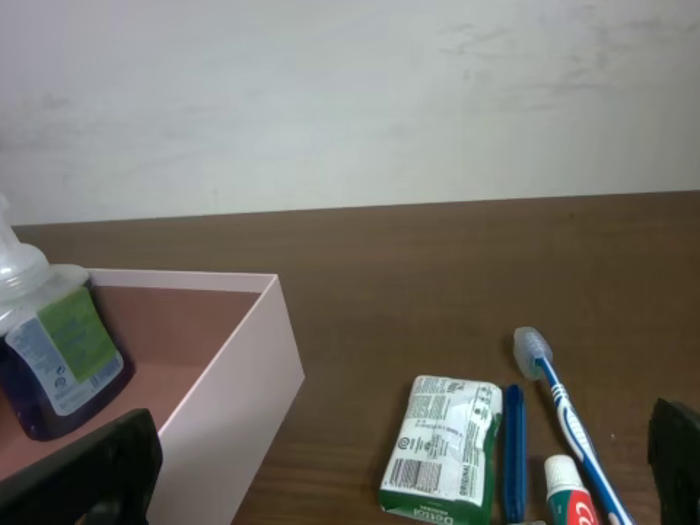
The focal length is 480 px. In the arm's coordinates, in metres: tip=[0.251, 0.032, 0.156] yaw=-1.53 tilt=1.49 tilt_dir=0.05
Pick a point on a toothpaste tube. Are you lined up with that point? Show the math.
Toothpaste tube: at (569, 496)
Going straight down, the gripper lands: below the image
Error right in the image ≈ 0.075 m
Error up in the image ≈ 0.078 m
Image right, in the arm's axes = (cos(yaw), sin(yaw)) = (cos(-1.53), sin(-1.53)) = (0.041, -0.999)
Image up, in the arm's axes = (-sin(yaw), cos(yaw)) = (0.999, 0.041)
Move = error right × image right + error up × image up = 0.075 × (0.041, -0.999) + 0.078 × (0.999, 0.041) = (0.081, -0.072) m
Target = tip + move = (0.251, 0.032) + (0.081, -0.072) = (0.332, -0.040) m
Distance to move = √(0.081² + (-0.072)²) = 0.108 m
Lined up (within 0.02 m)? 0.108 ≥ 0.02, so no
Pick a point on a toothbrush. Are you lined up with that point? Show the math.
Toothbrush: at (530, 350)
Going straight down, the gripper lands: below the image
Error right in the image ≈ 0.085 m
Error up in the image ≈ 0.190 m
Image right, in the arm's axes = (cos(yaw), sin(yaw)) = (cos(-1.53), sin(-1.53)) = (0.041, -0.999)
Image up, in the arm's axes = (-sin(yaw), cos(yaw)) = (0.999, 0.041)
Move = error right × image right + error up × image up = 0.085 × (0.041, -0.999) + 0.190 × (0.999, 0.041) = (0.193, -0.077) m
Target = tip + move = (0.251, 0.032) + (0.193, -0.077) = (0.444, -0.045) m
Distance to move = √(0.193² + (-0.077)²) = 0.208 m
Lined up (within 0.02 m)? 0.208 ≥ 0.02, so no
